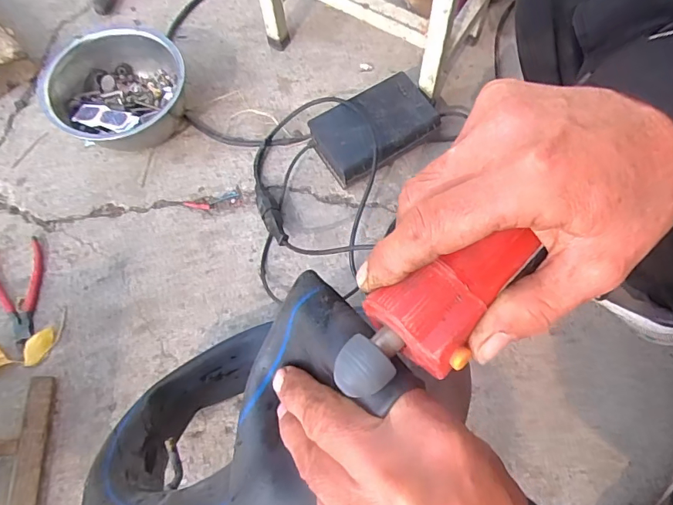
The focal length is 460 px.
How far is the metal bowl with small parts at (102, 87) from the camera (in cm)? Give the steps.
Edges: (37, 89), (186, 89)
Real span: about 20.1 cm
Span in pixels = 186 - 37 = 149 px
Distance = focal length * real span / span in pixels = 460 * 20.1 / 149 = 62.1 cm
